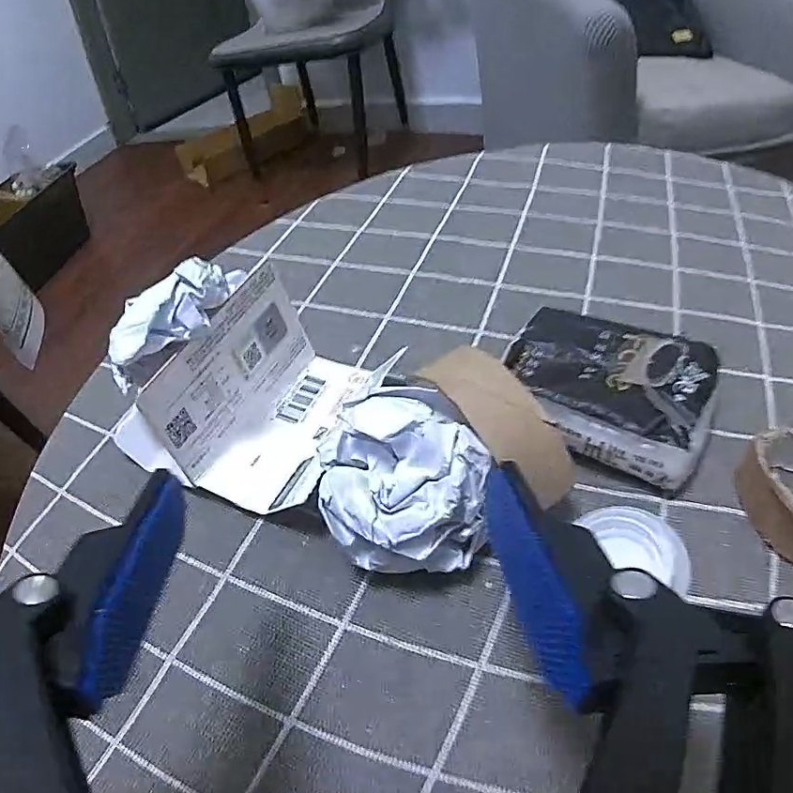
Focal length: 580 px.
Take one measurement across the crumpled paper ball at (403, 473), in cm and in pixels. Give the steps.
Real size ≈ 5.1 cm
Opposite edges: (396, 574), (410, 392)
Size in pixels = √((410 - 396)² + (574 - 392)²) = 183 px
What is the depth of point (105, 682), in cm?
6.3
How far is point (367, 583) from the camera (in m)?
0.156
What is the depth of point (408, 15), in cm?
148.9
